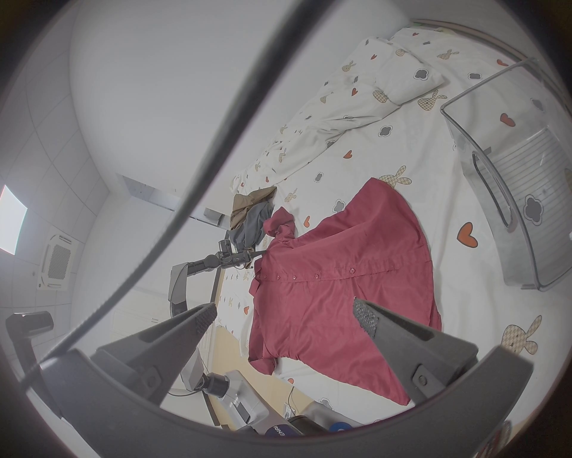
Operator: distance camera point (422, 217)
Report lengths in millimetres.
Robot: About 228 mm
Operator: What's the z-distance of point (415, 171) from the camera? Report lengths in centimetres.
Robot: About 25.7 cm
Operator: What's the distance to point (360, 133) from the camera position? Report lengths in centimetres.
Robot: About 43.7 cm
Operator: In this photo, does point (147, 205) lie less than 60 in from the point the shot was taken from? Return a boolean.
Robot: False
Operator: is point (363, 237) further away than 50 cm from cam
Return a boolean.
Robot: False
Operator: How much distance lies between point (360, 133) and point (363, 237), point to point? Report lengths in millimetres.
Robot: About 379 mm
